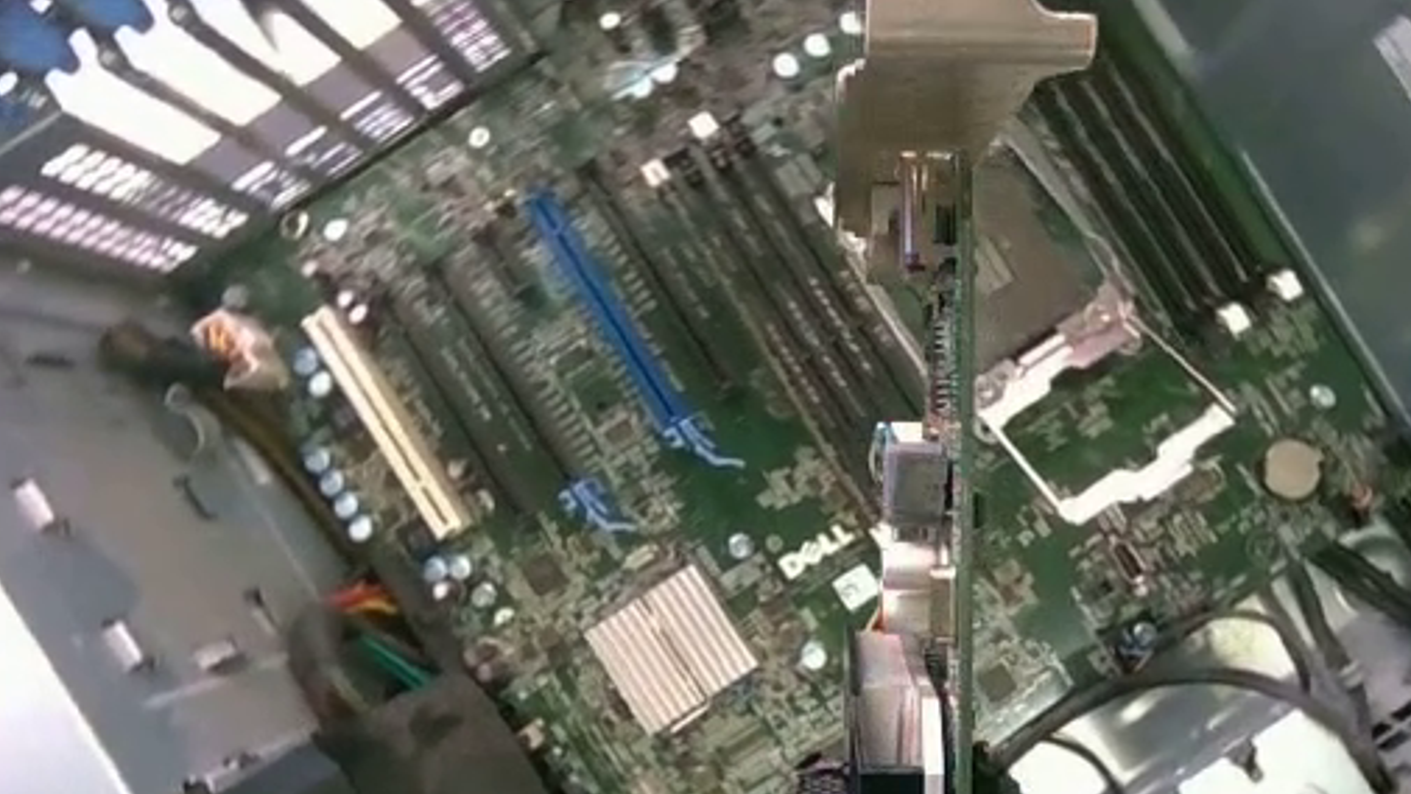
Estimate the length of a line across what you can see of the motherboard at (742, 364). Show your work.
Real span ~ 31.0 cm
Edges: (399, 563), (1188, 107)
Span in pixels = sqrt((1188 - 399)**2 + (563 - 107)**2) = 911 px
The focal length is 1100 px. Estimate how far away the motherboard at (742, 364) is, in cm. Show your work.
Depth = focal length * real span / span in pixels = 1100 * 31.0 / 911 = 37.4 cm
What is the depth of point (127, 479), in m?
0.29
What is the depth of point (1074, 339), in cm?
36.8
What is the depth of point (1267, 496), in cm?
37.4
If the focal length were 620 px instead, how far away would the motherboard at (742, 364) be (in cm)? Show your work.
Depth = focal length * real span / span in pixels = 620 * 31.0 / 911 = 21.1 cm
